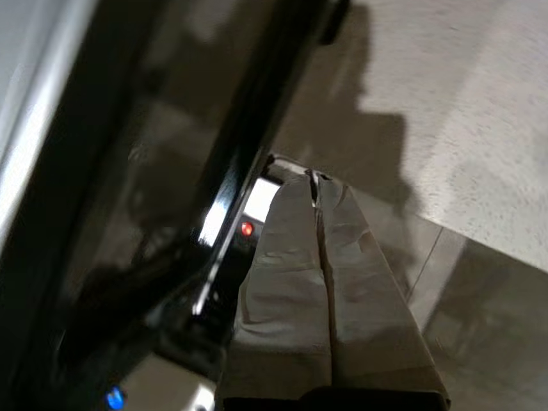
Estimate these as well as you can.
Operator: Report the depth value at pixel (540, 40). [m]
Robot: 0.313
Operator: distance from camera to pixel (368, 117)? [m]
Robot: 0.333
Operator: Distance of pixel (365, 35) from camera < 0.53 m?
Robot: yes
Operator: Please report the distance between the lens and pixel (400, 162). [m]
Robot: 0.334
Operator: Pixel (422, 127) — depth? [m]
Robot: 0.328
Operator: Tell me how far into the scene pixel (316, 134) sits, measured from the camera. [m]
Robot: 0.341
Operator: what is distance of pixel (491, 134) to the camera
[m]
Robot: 0.324
